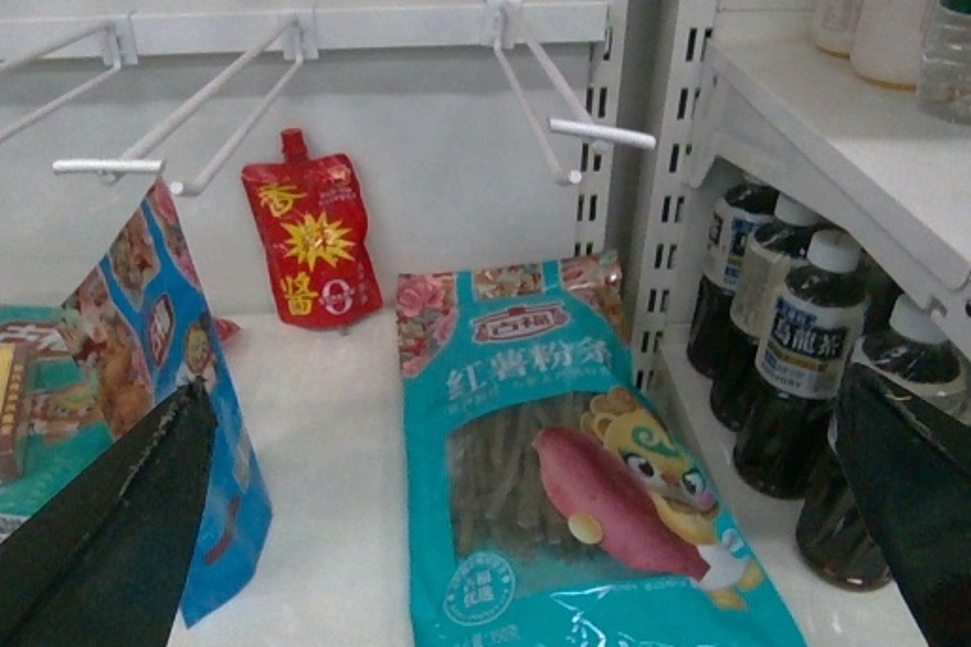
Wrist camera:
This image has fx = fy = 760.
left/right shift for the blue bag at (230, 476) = 14 centimetres left
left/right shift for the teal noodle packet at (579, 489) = 7 centimetres right
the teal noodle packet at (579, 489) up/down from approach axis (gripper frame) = 28 centimetres down
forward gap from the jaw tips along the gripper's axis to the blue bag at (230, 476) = 24 centimetres
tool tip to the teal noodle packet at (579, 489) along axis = 23 centimetres
